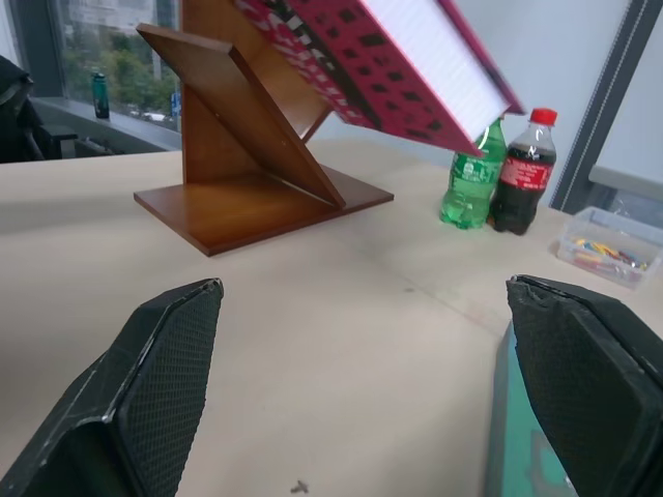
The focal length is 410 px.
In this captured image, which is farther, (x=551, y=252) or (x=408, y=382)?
(x=551, y=252)

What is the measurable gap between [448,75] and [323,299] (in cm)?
21.0

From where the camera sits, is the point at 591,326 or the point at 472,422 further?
the point at 472,422

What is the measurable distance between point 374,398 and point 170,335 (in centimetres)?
22.2

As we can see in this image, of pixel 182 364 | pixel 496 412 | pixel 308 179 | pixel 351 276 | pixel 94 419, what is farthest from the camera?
pixel 308 179

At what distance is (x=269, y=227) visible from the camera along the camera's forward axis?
0.462 meters

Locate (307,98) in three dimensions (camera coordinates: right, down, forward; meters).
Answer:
(-0.020, -0.171, 0.466)

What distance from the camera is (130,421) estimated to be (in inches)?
2.31

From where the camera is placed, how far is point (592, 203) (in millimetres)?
772

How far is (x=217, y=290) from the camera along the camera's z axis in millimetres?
101

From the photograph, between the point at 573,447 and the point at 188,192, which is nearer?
the point at 573,447

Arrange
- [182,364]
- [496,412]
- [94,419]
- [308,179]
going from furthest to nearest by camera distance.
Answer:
[308,179] > [496,412] > [182,364] > [94,419]

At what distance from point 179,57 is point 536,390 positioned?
455mm

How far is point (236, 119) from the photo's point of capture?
48.5 cm

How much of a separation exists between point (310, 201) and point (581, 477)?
485 millimetres

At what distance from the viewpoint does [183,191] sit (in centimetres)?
53.0

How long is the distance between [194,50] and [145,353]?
1.281 feet

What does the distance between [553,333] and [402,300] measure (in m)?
0.297

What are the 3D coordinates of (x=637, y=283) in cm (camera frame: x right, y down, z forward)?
(33.8, 3.9, 42.9)

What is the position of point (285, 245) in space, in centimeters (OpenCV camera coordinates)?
(-4.3, -0.1, 44.4)

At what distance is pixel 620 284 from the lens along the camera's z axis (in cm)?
44.2

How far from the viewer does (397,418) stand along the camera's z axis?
0.836 ft

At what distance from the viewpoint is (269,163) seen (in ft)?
1.862
